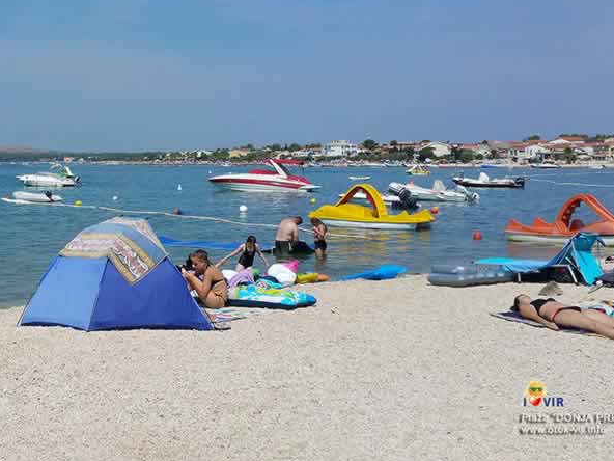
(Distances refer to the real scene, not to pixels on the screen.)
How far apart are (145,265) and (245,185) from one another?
133ft

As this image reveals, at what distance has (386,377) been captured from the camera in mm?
7279

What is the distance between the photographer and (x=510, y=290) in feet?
40.3

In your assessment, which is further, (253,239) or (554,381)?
(253,239)

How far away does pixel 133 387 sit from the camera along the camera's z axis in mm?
6981

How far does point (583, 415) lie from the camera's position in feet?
20.4

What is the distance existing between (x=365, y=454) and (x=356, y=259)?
42.6 ft

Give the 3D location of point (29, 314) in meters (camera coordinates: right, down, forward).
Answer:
(-3.55, 1.07, 9.44)

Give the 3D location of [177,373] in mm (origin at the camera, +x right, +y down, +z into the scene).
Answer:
(-1301, 1438, 7398)

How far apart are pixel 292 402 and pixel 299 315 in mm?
3656

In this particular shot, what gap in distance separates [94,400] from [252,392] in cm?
142

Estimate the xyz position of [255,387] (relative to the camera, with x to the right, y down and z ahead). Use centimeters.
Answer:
(-49, 150, 698)

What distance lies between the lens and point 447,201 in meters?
42.2

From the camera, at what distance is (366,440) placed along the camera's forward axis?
5748 millimetres

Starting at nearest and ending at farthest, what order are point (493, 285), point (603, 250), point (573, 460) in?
point (573, 460) → point (493, 285) → point (603, 250)

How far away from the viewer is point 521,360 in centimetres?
780

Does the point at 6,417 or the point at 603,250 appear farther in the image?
the point at 603,250

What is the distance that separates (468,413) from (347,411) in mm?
1035

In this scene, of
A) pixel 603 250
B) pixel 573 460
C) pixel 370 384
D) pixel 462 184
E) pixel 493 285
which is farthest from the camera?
pixel 462 184

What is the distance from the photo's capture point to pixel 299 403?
21.5ft

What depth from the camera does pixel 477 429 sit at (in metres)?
5.91

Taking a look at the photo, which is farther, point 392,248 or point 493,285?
point 392,248

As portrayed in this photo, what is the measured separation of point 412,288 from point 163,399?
22.9 feet
